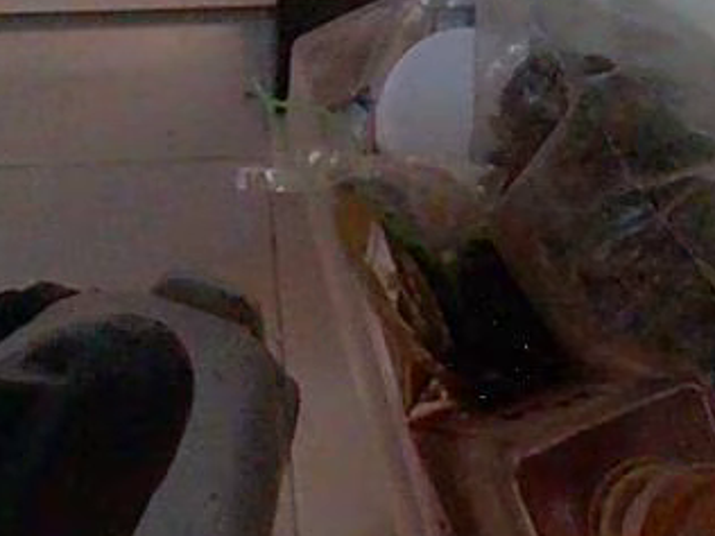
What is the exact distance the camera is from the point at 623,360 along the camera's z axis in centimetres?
26.8

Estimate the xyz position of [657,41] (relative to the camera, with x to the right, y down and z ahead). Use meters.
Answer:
(0.098, -0.074, 0.298)

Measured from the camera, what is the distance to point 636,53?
0.975ft

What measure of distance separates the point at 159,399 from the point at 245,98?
1.461 feet

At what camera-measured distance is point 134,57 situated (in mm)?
516

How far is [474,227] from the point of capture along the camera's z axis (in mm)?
313

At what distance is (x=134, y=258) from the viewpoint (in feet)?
1.681

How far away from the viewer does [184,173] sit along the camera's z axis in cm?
51.8

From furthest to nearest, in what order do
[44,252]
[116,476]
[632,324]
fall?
[44,252]
[632,324]
[116,476]

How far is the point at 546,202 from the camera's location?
28.7cm

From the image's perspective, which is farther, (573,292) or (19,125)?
(19,125)

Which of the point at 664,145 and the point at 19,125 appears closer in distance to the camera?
the point at 664,145

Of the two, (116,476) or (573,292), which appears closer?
(116,476)

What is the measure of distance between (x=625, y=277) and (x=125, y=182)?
32.8cm

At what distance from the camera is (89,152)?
512mm

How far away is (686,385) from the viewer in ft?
0.795

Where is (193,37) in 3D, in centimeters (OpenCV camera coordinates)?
(-9.2, -13.0, 52.0)

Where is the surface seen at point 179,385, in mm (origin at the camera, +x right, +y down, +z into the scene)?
(-19, 13, 100)

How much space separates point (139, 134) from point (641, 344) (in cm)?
34.0

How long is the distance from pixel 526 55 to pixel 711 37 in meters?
0.064

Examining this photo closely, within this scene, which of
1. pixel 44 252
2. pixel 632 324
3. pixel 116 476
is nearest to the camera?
pixel 116 476

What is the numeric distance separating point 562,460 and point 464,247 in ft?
0.332

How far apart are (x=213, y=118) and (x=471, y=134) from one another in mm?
221
